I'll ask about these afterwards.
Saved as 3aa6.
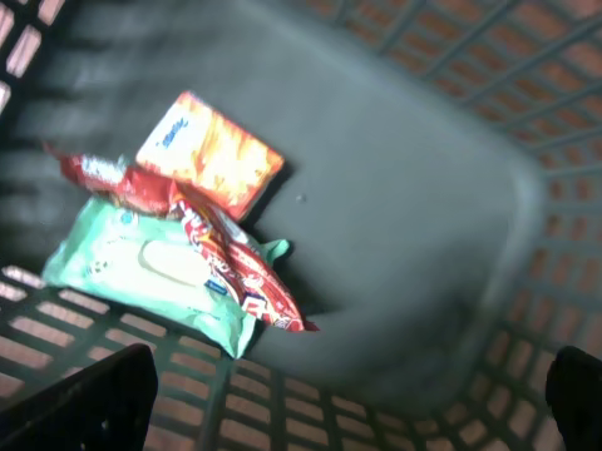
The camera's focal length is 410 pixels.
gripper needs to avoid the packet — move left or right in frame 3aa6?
Right.
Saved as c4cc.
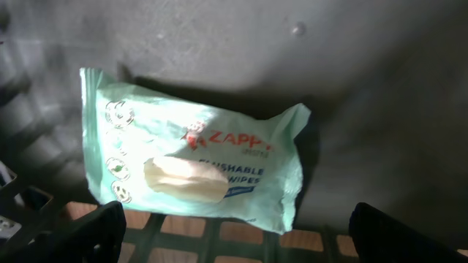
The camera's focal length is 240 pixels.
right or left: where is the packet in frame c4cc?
Left.
